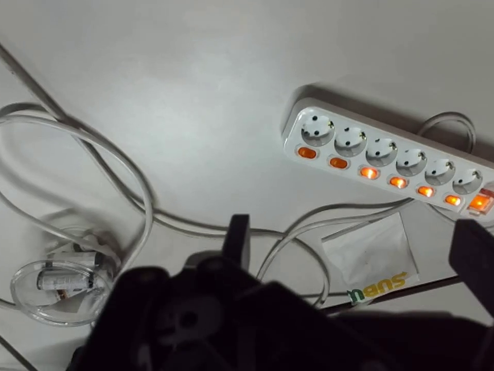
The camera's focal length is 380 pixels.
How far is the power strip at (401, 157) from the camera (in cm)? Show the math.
Physical span: about 7.9 cm
Edge pixels: (390, 191), (411, 132)
Span in pixels = sqrt((411 - 390)^2 + (191 - 132)^2) = 63 px
Distance = focal length * physical span / span in pixels = 380 * 7.9 / 63 = 47.7 cm
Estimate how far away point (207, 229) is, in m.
0.55
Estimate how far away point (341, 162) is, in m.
0.46
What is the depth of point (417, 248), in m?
0.61
